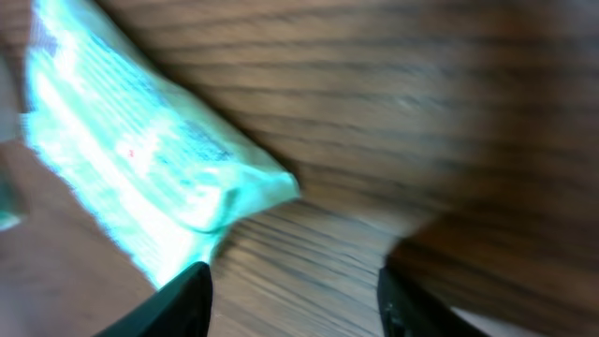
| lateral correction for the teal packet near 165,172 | left |
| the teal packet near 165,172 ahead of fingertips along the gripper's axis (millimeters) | 16 |
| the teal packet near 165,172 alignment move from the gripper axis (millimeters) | left 43 / up 29 |
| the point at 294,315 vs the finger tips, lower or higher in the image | lower |
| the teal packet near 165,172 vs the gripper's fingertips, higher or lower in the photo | higher |
